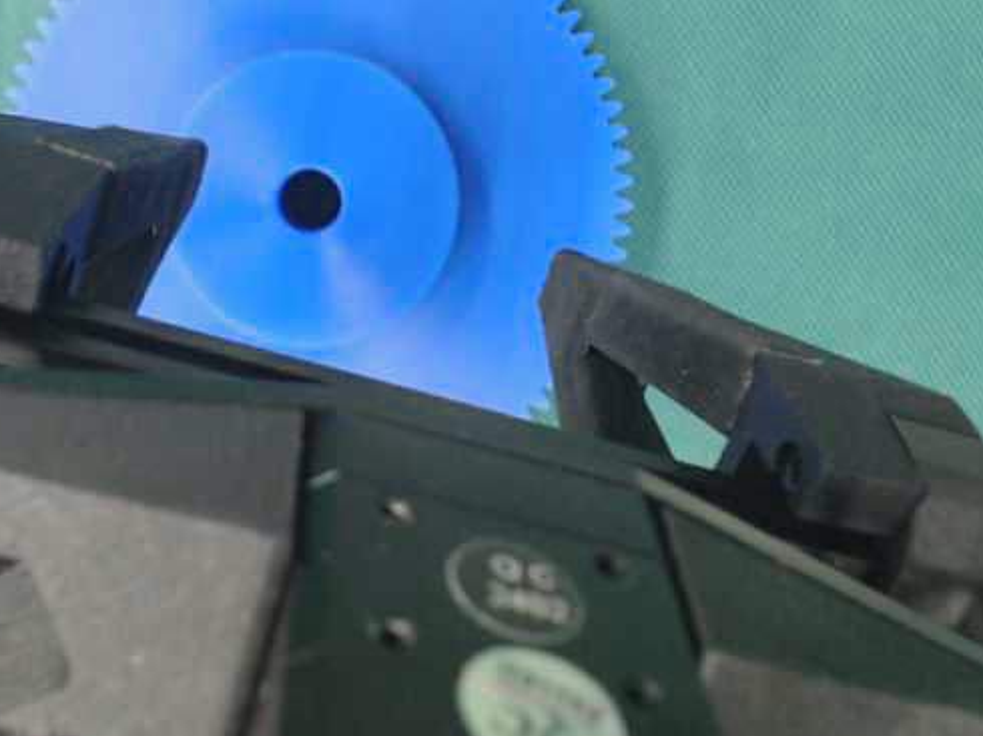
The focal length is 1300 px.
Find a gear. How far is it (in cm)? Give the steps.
Position in the image: (400, 107)
Edge pixels: (42, 36), (619, 190)
Span in pixels = sqrt((619 - 42)^2 + (190 - 36)^2) = 597 px
Physical span: about 10.3 cm
Depth = focal length * physical span / span in pixels = 1300 * 10.3 / 597 = 22.4 cm
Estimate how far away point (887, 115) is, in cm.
21.4
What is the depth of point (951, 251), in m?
0.216
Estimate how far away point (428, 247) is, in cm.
22.5
